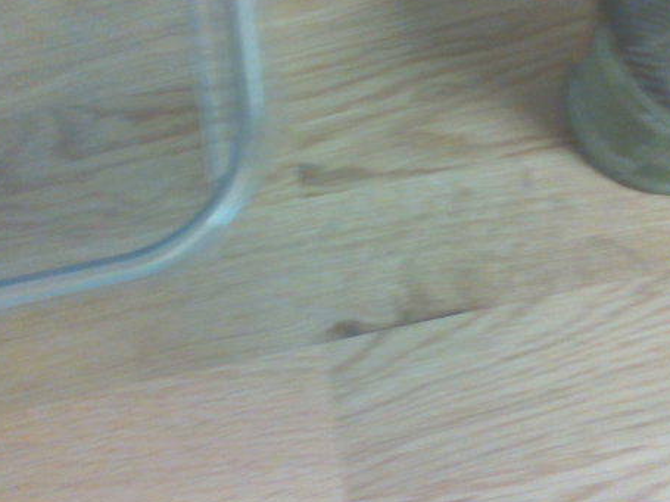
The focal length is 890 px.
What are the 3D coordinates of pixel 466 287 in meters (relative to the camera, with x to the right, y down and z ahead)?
(0.046, 0.013, 0.316)

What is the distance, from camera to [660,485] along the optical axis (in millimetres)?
305

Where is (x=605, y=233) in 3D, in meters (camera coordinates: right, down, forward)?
(0.096, -0.006, 0.322)

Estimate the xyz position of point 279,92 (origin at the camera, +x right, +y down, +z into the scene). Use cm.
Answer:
(-2.1, -5.9, 32.8)

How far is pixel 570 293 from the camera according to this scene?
0.317m

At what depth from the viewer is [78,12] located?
1.095 ft

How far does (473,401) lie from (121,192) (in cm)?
14.4

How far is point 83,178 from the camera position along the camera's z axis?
320mm

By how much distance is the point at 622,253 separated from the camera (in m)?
0.320

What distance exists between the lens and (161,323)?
0.305 meters

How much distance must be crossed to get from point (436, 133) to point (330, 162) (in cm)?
4.1

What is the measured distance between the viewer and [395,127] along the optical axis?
0.326m

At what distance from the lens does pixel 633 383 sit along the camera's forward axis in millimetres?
312

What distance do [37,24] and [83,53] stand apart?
2.1 centimetres

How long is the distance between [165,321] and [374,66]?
0.120 m

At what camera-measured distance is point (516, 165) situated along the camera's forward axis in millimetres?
325

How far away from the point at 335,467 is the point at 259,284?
6.6 centimetres

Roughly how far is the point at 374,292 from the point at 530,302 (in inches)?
2.15
